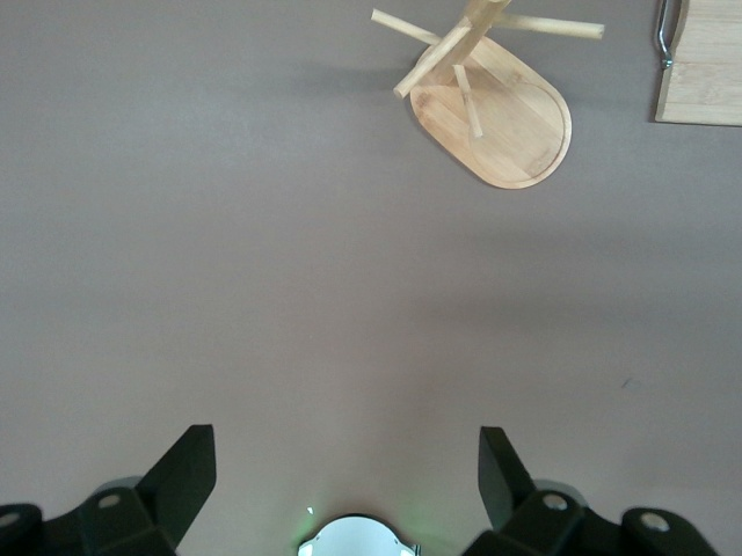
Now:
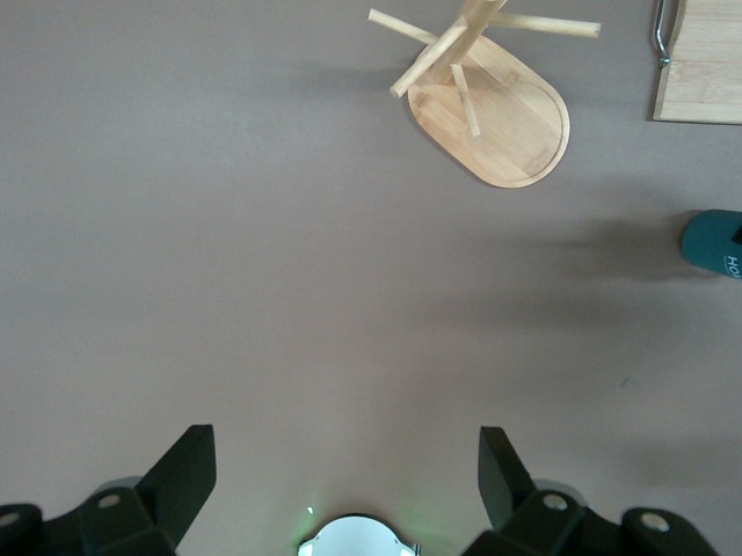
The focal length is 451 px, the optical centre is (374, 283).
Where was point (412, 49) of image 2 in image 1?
[414, 49]
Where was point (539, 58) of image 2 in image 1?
[541, 59]
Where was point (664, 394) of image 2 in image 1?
[665, 395]
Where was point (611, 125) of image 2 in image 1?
[613, 126]
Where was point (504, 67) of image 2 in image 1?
[507, 68]
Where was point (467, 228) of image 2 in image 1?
[469, 229]
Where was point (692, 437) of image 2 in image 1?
[693, 438]
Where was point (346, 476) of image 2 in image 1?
[346, 476]
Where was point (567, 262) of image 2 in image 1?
[568, 263]
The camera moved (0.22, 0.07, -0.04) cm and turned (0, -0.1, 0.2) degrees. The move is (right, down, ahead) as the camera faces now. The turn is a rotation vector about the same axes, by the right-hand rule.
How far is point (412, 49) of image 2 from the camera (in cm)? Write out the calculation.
In image 1: (414, 49)
Lens distortion: small
Without the rotation = (414, 49) rotated by (0, 0.1, -0.2) degrees = (414, 49)
Parallax in x = 414 - 412 = 2 px, too small to triangulate
Depth ≈ 55.2 cm
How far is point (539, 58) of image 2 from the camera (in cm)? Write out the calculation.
In image 1: (541, 59)
Lens distortion: small
Without the rotation = (541, 59) rotated by (0, 0.1, -0.2) degrees = (541, 58)
Parallax in x = 541 - 539 = 2 px, too small to triangulate
Depth ≈ 55.0 cm
